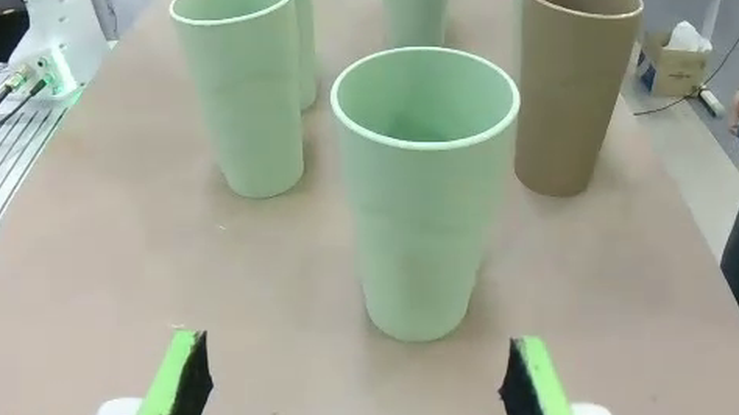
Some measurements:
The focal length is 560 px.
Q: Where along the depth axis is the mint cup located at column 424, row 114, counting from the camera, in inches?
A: About 12.1 in from the camera.
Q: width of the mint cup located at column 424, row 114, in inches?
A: About 3.1 in.
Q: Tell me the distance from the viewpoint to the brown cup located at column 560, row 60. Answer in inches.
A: The camera is 13.4 in from the brown cup located at column 560, row 60.
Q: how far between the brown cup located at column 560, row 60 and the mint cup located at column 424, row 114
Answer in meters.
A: Close to 0.114 m.
